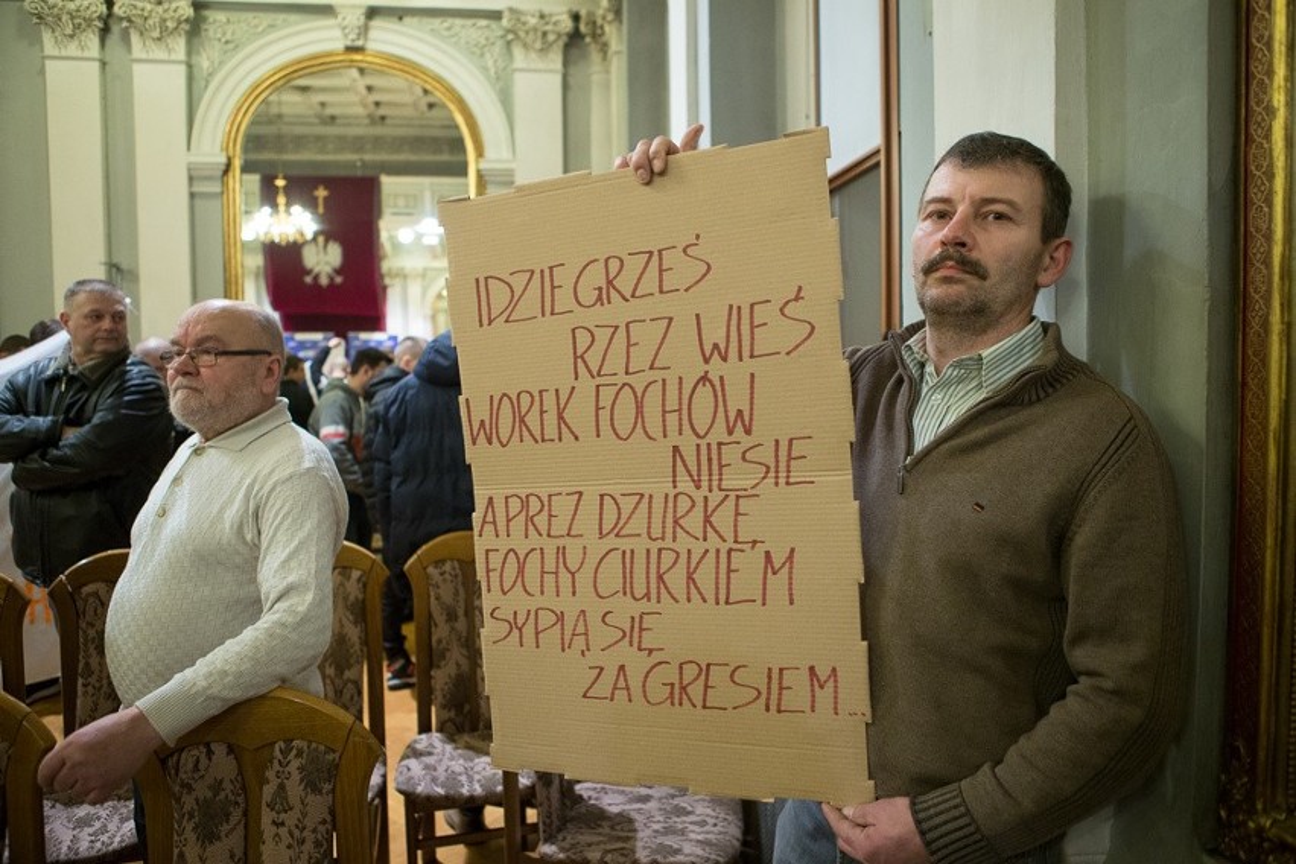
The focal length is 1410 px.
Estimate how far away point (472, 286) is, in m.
2.24
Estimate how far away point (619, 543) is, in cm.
218.9
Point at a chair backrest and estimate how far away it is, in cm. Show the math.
Position in the image: (447, 636)
Edge pixels: (443, 534), (454, 733)
Apparent size = √((454 - 443)² + (733 - 534)²) = 199 px
Actual size ≈ 51.8 cm
Distance from the camera = focal length × actual size / apparent size = 1410 × 51.8 / 199 = 367.0 cm
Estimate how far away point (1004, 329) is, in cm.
219.5
